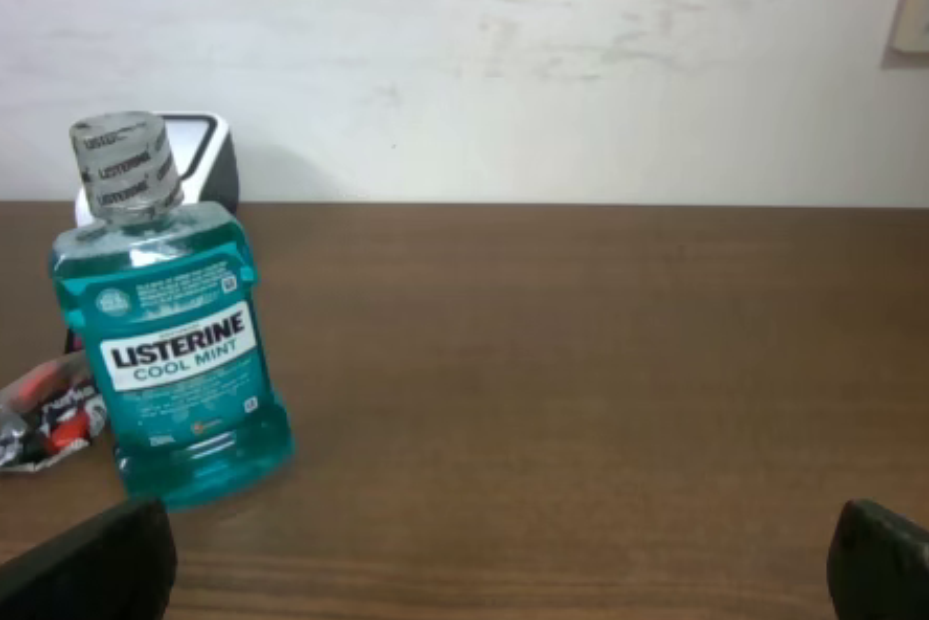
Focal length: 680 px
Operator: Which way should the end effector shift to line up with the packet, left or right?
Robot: Left
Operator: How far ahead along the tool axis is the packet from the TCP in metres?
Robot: About 0.198m
